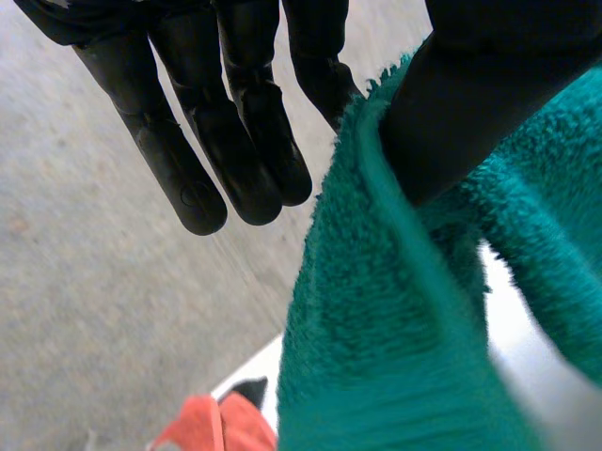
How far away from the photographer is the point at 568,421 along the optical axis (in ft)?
0.956

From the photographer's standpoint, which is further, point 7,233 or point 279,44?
point 279,44

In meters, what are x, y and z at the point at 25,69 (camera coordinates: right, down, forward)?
(-0.428, -0.246, 0.567)

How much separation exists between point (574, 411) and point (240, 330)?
52.1 cm

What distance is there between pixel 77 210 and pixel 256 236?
0.994 ft

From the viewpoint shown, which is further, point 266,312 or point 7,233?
point 266,312

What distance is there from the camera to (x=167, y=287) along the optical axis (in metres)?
0.642

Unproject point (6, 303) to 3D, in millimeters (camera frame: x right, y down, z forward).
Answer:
(-441, 111, 546)

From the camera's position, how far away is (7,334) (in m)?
0.546

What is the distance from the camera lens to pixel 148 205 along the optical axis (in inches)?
24.97

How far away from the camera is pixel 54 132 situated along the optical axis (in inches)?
22.81

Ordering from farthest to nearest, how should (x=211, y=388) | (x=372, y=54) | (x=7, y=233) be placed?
(x=372, y=54) > (x=211, y=388) > (x=7, y=233)

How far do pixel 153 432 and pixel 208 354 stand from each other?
0.497ft

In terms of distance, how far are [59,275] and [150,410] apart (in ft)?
0.885

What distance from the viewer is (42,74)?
0.576m

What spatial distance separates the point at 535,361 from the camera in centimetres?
34.9

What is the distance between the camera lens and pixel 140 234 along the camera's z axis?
627 millimetres
